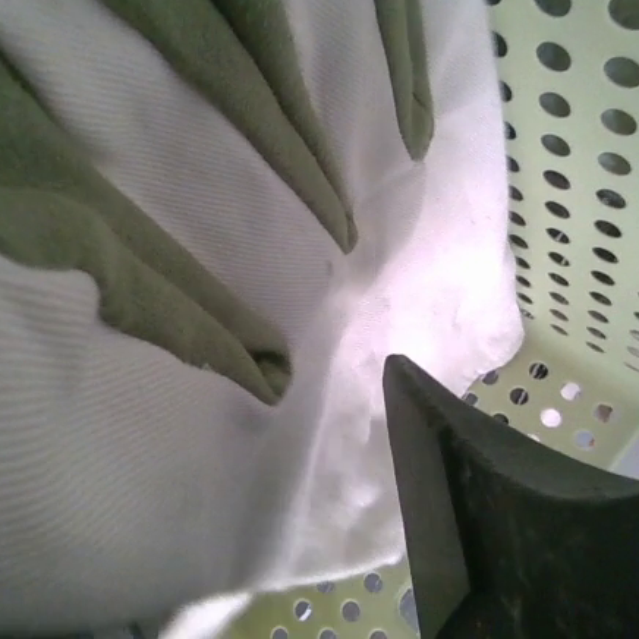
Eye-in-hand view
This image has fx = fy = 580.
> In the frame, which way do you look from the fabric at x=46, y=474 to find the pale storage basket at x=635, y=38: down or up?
up
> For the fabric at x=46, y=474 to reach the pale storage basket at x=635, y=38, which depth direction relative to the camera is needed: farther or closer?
farther
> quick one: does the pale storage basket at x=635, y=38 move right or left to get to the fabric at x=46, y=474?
left
